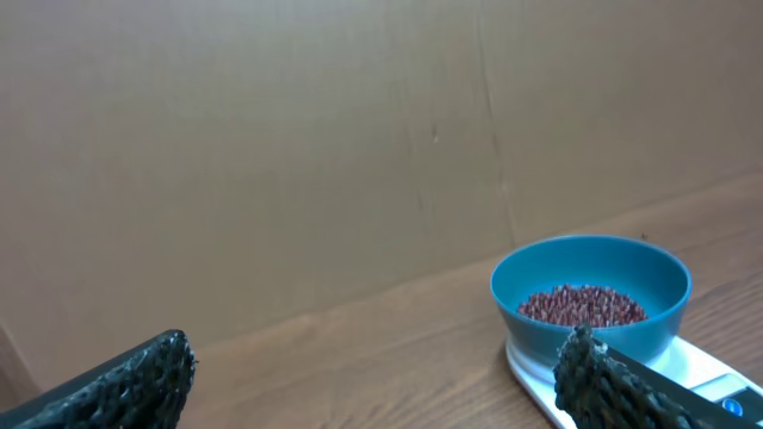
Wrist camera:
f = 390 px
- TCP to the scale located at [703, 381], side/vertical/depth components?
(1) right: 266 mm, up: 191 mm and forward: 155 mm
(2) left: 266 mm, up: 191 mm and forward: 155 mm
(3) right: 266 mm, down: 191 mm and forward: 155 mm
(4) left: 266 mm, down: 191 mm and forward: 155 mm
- (3) right: 266 mm, down: 191 mm and forward: 155 mm
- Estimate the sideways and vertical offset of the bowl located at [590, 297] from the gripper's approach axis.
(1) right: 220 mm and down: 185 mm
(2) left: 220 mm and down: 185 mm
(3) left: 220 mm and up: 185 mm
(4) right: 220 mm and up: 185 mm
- (1) right: 220 mm and down: 185 mm
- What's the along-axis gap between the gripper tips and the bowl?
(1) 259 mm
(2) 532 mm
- (1) 259 mm
